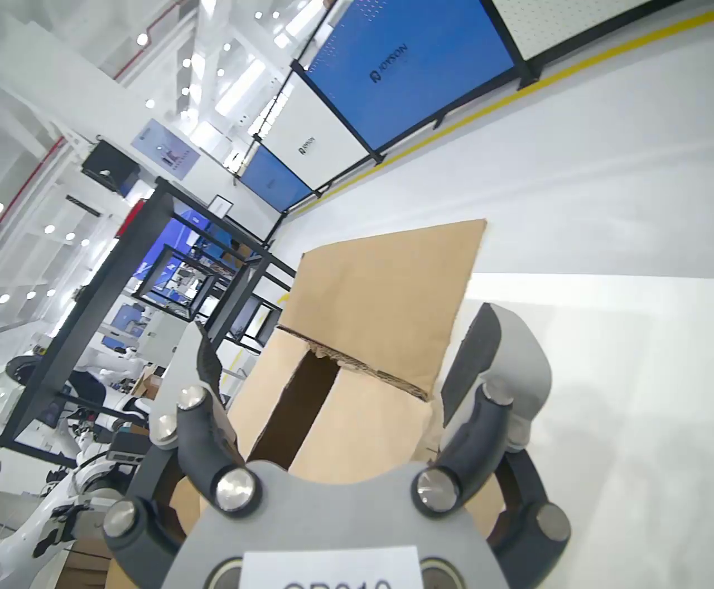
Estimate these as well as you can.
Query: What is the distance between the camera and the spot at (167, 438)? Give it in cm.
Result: 7.2 cm
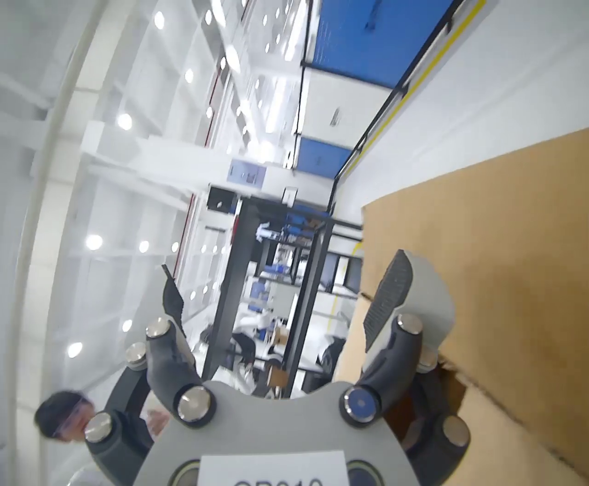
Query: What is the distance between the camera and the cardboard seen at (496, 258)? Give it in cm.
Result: 11.0 cm
